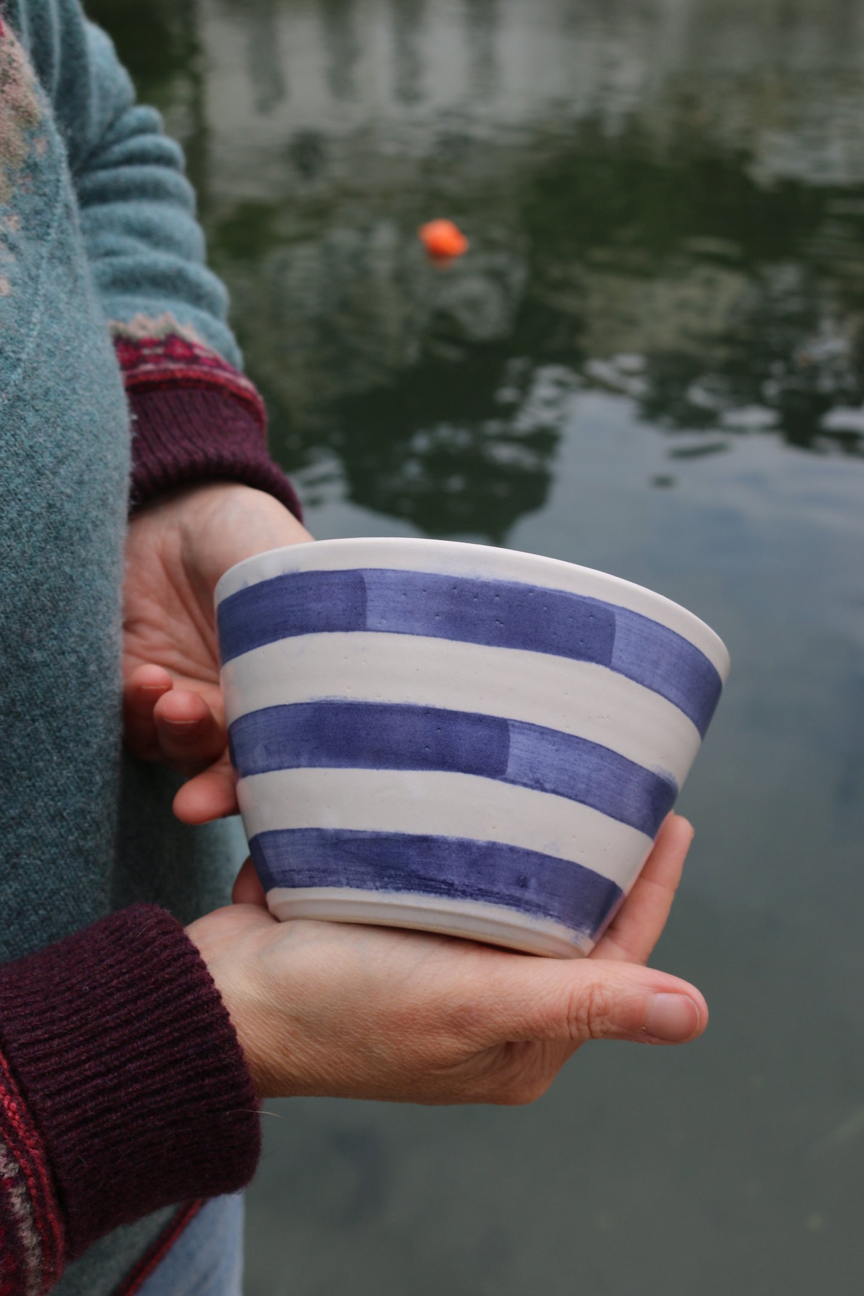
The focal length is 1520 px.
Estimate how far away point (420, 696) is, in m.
0.43
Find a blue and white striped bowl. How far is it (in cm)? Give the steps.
Position in the image: (457, 734)
Edges: (228, 703), (687, 765)
Apparent size = sqrt((687 - 228)^2 + (765 - 703)^2) = 463 px
Actual size ≈ 13.3 cm
Depth = focal length * actual size / apparent size = 1520 * 13.3 / 463 = 43.7 cm
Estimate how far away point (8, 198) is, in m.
0.47
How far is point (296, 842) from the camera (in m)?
0.46
